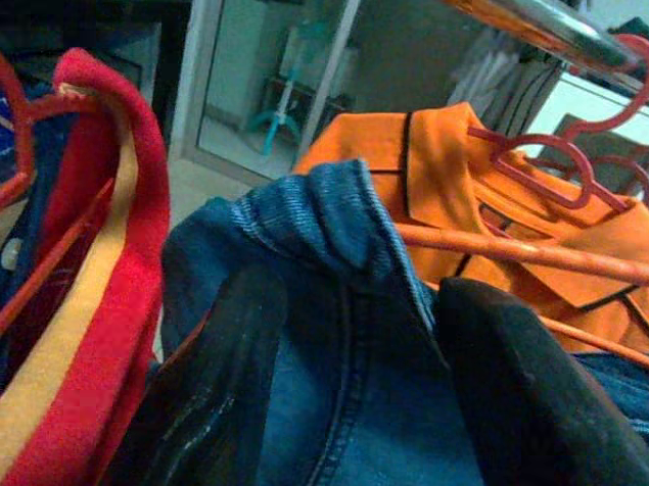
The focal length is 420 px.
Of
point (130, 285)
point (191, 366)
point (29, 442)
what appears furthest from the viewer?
point (130, 285)

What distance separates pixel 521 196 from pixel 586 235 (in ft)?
0.175

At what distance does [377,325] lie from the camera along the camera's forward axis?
0.115 m

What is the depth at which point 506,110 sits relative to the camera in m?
1.059

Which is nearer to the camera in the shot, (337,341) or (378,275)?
(378,275)

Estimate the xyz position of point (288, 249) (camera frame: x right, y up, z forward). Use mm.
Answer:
(-9, -2, 101)

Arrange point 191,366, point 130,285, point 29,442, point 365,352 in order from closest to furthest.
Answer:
1. point 191,366
2. point 365,352
3. point 29,442
4. point 130,285

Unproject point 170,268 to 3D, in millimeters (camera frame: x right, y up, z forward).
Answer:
(-46, -8, 123)

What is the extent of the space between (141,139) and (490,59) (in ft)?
3.674

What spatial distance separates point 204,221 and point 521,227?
27.6 cm

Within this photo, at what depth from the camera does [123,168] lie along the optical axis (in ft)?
0.737

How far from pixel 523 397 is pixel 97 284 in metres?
0.214

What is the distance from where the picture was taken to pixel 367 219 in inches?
3.52

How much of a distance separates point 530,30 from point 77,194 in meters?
0.245

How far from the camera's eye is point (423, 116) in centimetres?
31.1

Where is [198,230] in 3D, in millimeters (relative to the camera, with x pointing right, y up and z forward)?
(-36, 4, 117)

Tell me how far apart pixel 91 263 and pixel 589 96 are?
1024 millimetres

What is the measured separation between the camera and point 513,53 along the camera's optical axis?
1082 mm

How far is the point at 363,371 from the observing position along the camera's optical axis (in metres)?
0.123

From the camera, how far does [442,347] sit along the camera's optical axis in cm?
9.8

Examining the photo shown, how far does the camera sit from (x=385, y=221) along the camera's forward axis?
0.284 feet

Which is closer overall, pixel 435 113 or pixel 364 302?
pixel 364 302
